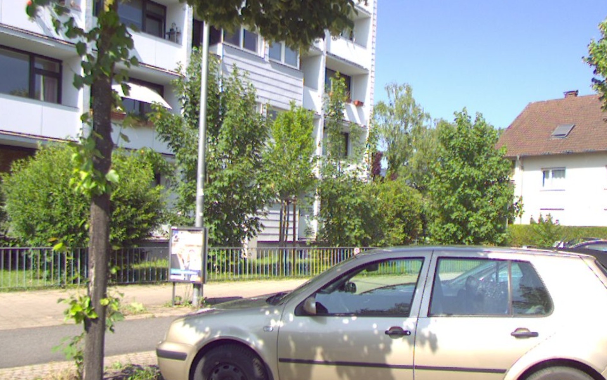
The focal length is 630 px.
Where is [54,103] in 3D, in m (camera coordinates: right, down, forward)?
(-6.95, -2.32, 17.40)

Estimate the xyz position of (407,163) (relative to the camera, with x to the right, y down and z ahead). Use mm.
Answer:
(10655, -2524, 66131)

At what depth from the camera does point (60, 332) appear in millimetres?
7771

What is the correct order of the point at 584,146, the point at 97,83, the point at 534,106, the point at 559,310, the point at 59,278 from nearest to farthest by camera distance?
the point at 97,83
the point at 559,310
the point at 59,278
the point at 584,146
the point at 534,106

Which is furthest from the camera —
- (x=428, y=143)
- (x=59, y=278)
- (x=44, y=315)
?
(x=428, y=143)

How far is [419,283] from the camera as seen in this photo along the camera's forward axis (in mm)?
4779

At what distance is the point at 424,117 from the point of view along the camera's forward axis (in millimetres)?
66640

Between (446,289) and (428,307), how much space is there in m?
1.02

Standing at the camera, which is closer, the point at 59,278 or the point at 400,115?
the point at 59,278

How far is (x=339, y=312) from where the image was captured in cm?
490

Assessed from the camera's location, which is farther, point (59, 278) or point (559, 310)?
point (59, 278)

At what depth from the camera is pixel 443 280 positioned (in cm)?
578

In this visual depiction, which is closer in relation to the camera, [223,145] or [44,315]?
[44,315]

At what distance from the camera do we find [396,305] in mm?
4800

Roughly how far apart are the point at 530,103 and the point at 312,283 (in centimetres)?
5194

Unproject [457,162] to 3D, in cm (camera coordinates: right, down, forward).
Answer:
(650, -109, 2718)

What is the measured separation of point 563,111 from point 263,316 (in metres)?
48.8

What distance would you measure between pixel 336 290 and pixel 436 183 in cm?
2281

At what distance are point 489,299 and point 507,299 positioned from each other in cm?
45

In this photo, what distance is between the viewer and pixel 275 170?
15.9m

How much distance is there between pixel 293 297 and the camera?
16.8 ft

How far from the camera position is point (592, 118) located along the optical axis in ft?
151

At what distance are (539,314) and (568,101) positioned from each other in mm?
49930
